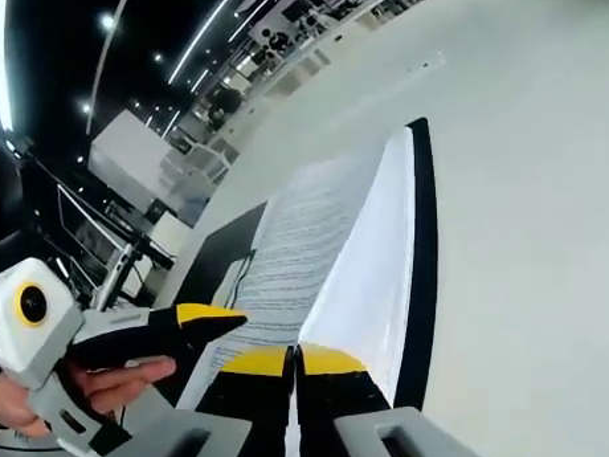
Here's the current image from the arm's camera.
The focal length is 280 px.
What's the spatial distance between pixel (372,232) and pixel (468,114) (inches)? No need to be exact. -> Around 6 in, point to point.
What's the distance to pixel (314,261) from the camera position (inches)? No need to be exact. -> Depth: 9 in.
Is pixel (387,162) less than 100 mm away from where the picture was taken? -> no
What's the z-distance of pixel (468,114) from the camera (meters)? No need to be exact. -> 0.20 m from the camera.
